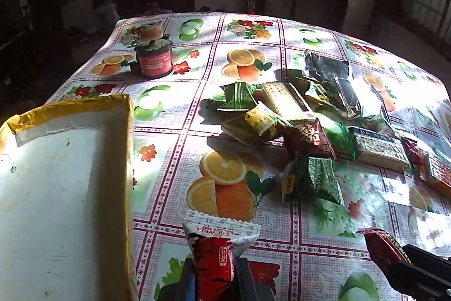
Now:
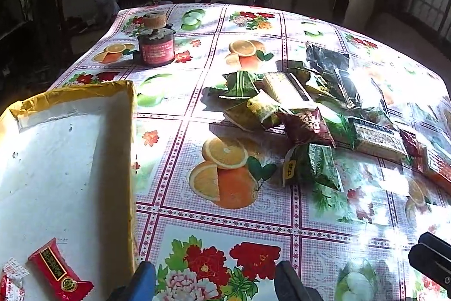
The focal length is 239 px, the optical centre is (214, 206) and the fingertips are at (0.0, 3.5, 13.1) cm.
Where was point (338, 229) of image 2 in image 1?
[339, 244]
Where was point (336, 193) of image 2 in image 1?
[337, 207]
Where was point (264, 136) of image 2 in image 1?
[263, 150]
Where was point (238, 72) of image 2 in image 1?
[236, 84]
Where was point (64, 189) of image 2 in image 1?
[62, 206]
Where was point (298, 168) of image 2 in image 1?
[298, 183]
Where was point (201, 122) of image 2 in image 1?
[199, 136]
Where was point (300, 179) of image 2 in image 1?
[299, 194]
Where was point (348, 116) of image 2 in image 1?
[348, 126]
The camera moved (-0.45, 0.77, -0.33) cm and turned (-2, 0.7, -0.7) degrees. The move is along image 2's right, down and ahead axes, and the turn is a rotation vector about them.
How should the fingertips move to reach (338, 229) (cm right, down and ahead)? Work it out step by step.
In image 1: (339, 244)
Lens distortion: too large to triangulate
Depth: about 20.1 cm
Right of the camera: about 11.6 cm
Down from the camera: about 2.2 cm
From the fingertips = (right, down, depth) - fingertips = (11.6, 2.2, 20.1) - (0.0, 3.5, 13.1) = (11.6, -1.3, 7.0) cm
Would the fingertips close on that exact spot? no
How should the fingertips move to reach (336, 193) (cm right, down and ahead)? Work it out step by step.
In image 1: (337, 207)
Lens distortion: too large to triangulate
Depth: about 22.2 cm
Right of the camera: about 12.5 cm
Down from the camera: about -1.3 cm
From the fingertips = (right, down, depth) - fingertips = (12.5, -1.3, 22.2) - (0.0, 3.5, 13.1) = (12.5, -4.8, 9.1) cm
Would the fingertips close on that exact spot? no
